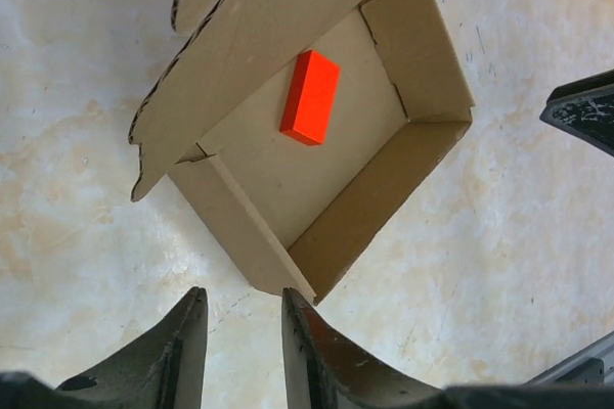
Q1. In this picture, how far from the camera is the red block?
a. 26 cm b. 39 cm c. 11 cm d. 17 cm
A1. a. 26 cm

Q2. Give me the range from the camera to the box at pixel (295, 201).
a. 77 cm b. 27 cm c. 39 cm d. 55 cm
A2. b. 27 cm

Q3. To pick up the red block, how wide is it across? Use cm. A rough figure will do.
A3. 3 cm

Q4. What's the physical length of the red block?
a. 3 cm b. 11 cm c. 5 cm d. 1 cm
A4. c. 5 cm

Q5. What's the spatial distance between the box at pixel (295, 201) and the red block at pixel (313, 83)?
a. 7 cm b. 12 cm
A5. a. 7 cm

